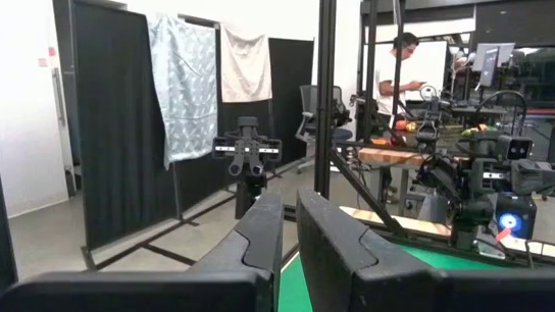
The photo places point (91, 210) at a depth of 7.5 ft.
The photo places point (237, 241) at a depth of 0.2 ft.
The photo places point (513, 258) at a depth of 2.5 ft.
